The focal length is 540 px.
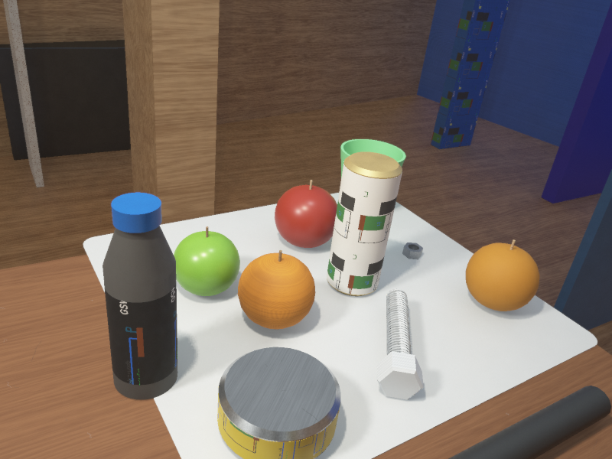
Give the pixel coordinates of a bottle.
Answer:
(141, 299)

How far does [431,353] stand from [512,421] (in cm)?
8.4

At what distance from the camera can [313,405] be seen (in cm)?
35.7

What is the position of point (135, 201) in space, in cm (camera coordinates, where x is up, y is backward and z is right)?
(1.8, -33.9, -10.8)

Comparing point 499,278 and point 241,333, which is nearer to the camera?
point 241,333

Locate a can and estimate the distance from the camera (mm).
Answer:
(278, 405), 355 mm

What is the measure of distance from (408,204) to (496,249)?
213.0cm

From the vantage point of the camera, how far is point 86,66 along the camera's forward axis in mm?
2531

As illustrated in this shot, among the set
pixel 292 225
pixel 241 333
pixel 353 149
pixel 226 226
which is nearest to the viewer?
pixel 241 333

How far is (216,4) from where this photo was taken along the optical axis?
1.80 metres

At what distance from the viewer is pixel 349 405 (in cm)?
40.7

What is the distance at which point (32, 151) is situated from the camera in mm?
2276

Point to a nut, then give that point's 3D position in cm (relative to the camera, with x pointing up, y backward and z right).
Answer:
[412,250], at (-2.3, -59.7, 11.9)

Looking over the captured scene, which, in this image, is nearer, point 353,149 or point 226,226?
point 226,226

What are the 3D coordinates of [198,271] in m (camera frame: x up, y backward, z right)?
(-0.036, -0.470, -0.094)

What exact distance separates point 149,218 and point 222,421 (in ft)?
0.47

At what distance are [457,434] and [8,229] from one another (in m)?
2.08

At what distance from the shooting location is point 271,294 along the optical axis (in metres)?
0.44

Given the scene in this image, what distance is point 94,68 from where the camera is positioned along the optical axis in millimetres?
2552

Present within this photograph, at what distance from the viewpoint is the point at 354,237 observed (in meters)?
0.49
